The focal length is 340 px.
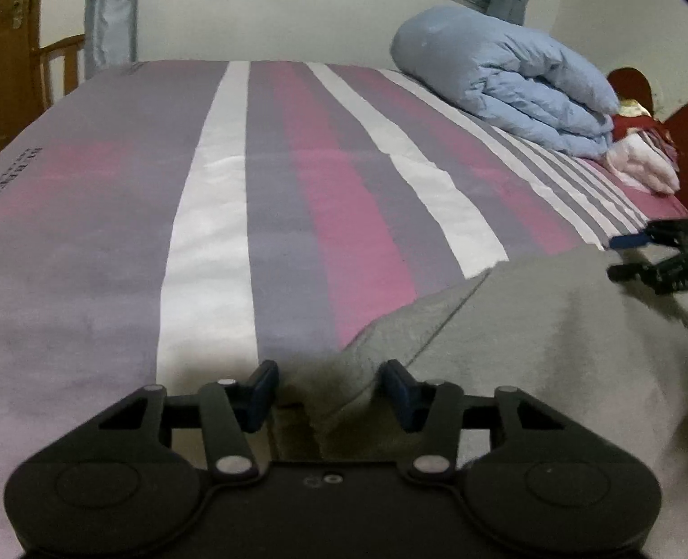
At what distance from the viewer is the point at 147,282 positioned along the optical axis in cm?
19.4

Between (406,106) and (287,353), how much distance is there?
584 millimetres

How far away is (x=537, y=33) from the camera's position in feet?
1.66

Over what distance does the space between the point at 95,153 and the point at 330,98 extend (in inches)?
16.86

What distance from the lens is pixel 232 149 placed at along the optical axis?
35.3 cm

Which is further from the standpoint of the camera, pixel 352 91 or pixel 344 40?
pixel 344 40

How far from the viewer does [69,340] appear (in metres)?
0.15

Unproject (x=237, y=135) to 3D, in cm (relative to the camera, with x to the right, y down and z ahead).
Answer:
(-13.8, -18.8, 38.6)

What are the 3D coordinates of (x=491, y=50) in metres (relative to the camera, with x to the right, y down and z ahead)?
(0.306, -0.474, 0.512)

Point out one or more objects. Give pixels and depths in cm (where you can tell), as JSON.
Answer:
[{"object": "duvet", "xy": [513, 78], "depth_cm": 55.1}, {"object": "grey pants", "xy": [544, 344]}, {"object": "striped sheet", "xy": [216, 209], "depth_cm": 26.2}, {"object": "bed", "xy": [275, 187], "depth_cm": 29.6}]

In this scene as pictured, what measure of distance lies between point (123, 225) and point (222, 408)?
0.23m

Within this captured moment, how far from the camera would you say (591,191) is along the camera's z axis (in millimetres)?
459

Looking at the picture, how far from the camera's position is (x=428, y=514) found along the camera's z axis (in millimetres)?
44

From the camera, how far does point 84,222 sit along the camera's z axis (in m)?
0.23

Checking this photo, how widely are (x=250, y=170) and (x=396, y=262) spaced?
0.18 metres

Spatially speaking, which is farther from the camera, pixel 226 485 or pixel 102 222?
pixel 102 222

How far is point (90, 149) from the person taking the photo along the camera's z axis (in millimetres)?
343

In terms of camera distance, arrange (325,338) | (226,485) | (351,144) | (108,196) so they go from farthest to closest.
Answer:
(351,144) > (108,196) > (325,338) > (226,485)
